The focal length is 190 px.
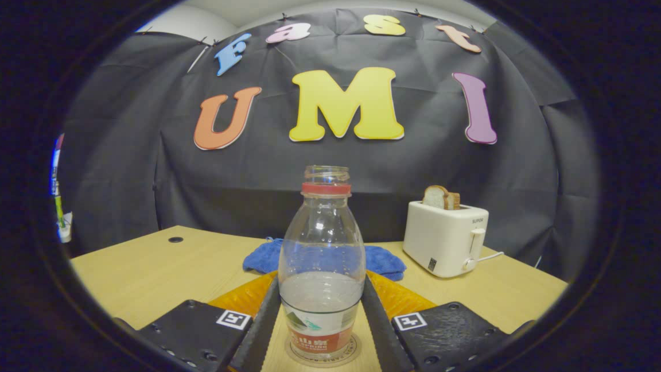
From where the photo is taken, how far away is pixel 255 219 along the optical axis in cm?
59.5

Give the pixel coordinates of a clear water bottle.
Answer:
[321, 250]

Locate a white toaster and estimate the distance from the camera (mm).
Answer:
(444, 238), 305 mm

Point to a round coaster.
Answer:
[355,348]

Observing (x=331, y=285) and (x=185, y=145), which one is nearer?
(x=331, y=285)

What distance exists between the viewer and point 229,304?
69 mm

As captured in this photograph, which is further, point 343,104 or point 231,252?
point 343,104

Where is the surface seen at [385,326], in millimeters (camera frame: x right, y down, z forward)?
(26, 72, 57)

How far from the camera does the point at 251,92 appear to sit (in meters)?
0.621

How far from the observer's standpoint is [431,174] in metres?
0.501

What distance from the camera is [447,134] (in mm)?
473

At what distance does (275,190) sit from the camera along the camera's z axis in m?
0.577

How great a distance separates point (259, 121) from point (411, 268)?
70.7cm

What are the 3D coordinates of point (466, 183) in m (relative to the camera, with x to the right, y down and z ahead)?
(0.447, -0.012, 0.481)

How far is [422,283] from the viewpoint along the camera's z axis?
0.295 meters

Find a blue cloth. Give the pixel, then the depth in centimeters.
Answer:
[383, 261], 37.4 centimeters

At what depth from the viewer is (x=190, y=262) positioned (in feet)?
1.056

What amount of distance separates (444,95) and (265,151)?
66.1 cm

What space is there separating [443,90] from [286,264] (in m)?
0.708

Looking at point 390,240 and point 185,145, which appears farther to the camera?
point 185,145

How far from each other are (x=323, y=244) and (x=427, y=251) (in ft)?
1.214
